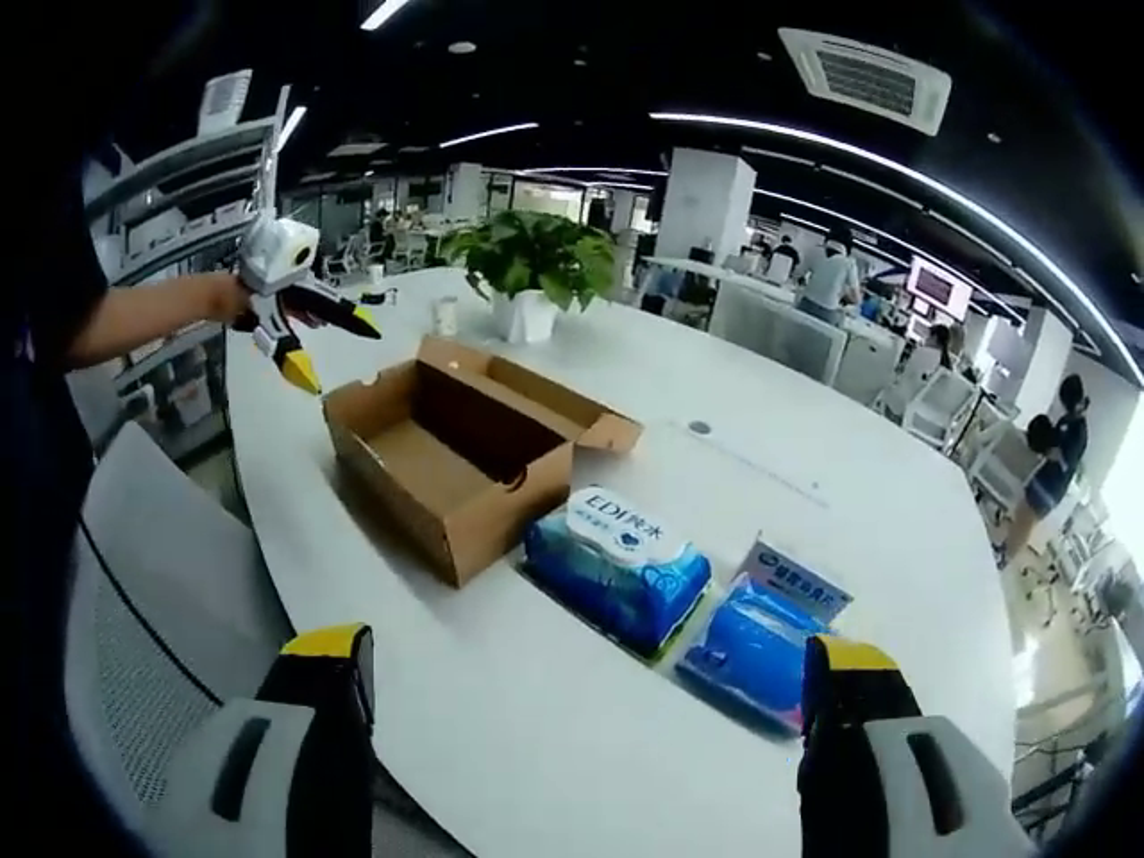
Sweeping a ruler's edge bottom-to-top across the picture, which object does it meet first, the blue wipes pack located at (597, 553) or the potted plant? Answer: The blue wipes pack
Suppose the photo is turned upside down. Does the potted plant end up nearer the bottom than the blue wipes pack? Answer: Yes
